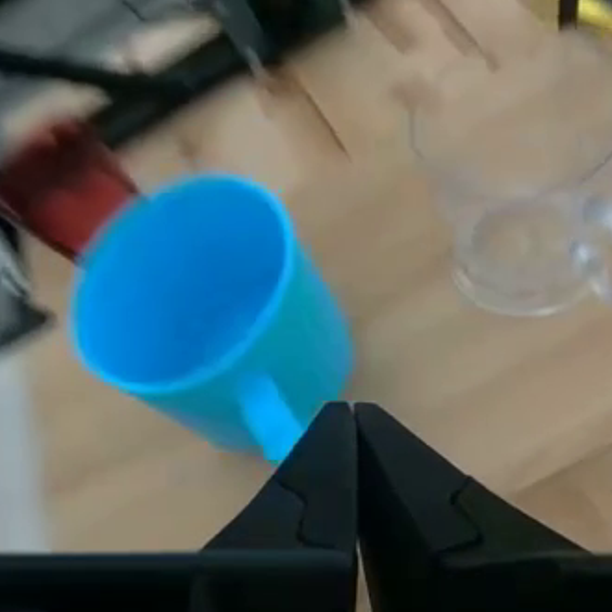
**Suppose the image is cut down the middle and the two halves trade places. Would the bright blue handled mug near [210, 331] then sit in the left-hand half?**
no

**To slide the bright blue handled mug near [210, 331] toward the handle near [607, 247], which way do I push it, right or left, from the camera's view?**
right

**With a single light equally far from each, which of the bright blue handled mug near [210, 331] or the handle near [607, 247] would shade a tinier patch of the surface behind it?**
the handle

**Someone mistakenly called the bigger of these two the smaller one. Which did they call smaller, the handle near [607, 247] or the bright blue handled mug near [210, 331]?**
the bright blue handled mug

